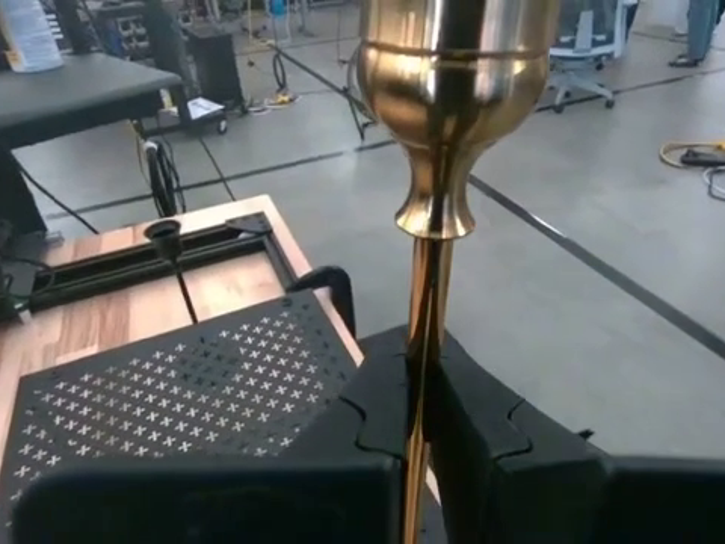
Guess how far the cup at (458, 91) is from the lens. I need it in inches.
roughly 2.9 inches
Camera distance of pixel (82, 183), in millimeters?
roughly 2944 millimeters
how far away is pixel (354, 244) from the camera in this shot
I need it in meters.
roughly 2.199 meters
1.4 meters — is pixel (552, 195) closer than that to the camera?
no
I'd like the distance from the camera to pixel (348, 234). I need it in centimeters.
roughly 226.4 centimeters
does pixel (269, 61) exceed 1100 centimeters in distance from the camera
no
